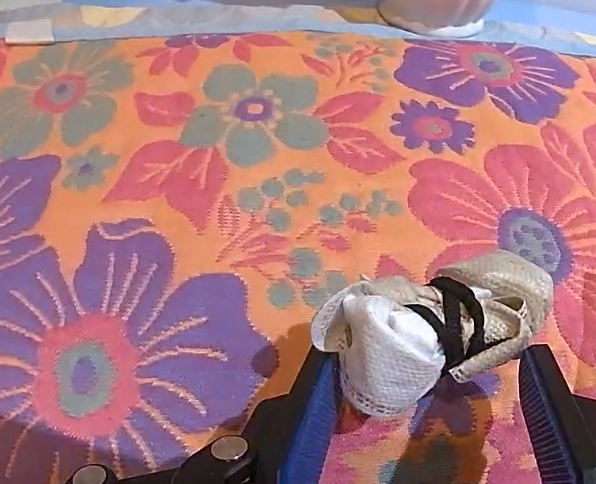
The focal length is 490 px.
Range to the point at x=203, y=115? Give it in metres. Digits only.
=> 0.219
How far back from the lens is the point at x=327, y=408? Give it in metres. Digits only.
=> 0.105
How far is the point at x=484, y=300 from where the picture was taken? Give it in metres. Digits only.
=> 0.109
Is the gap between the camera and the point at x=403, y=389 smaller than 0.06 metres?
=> no
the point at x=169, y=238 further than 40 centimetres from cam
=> no
